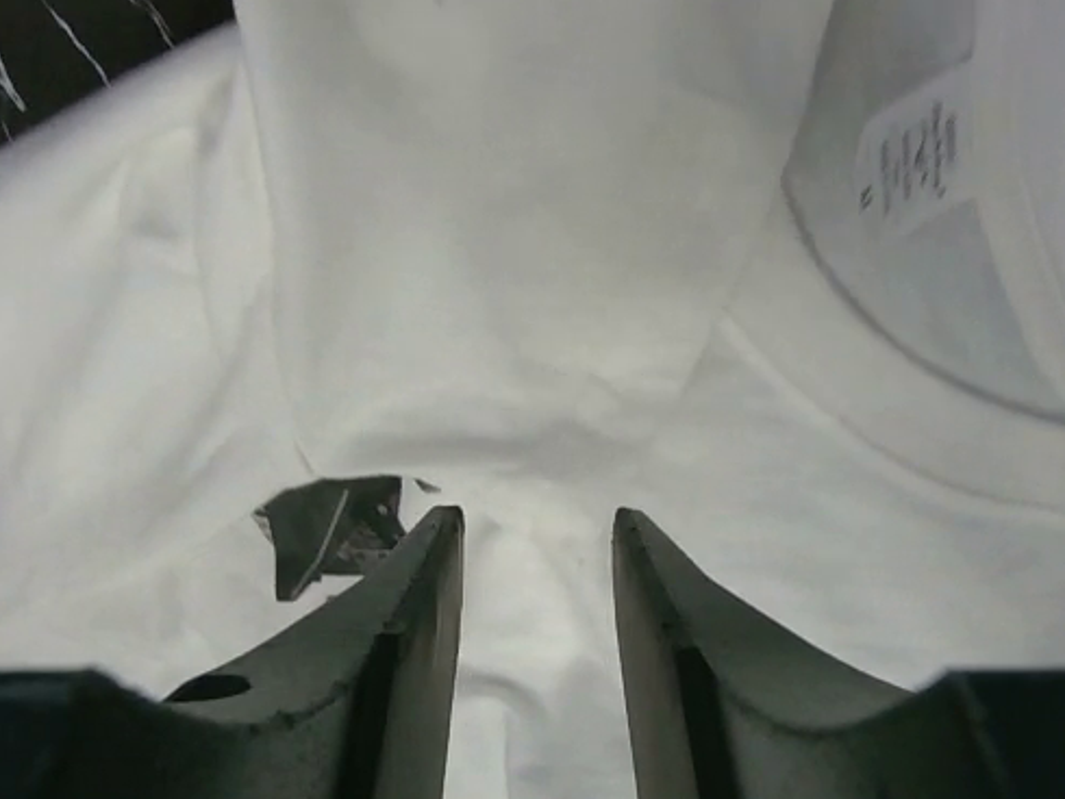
The size label at (916,144) sits 0.169 m from the camera.
The white cloth at (505,270) sits 0.212 m from the camera.
A grasp on the size label at (916,144) requires a jaw opening of about 0.022 m.
